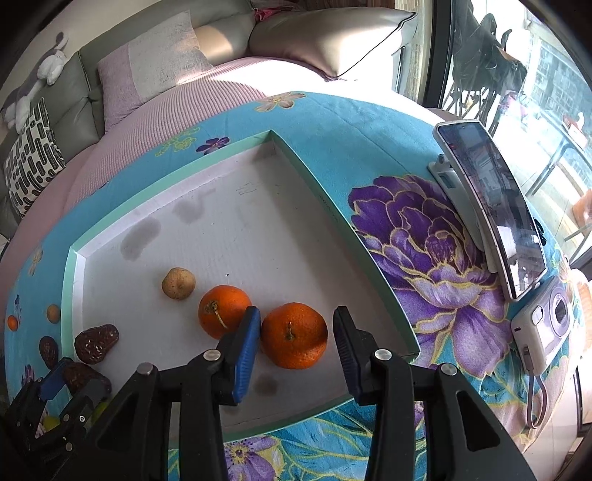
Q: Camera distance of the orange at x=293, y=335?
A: About 113 mm
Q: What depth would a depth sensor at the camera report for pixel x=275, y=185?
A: About 207 mm
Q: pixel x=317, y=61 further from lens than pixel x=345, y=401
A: Yes
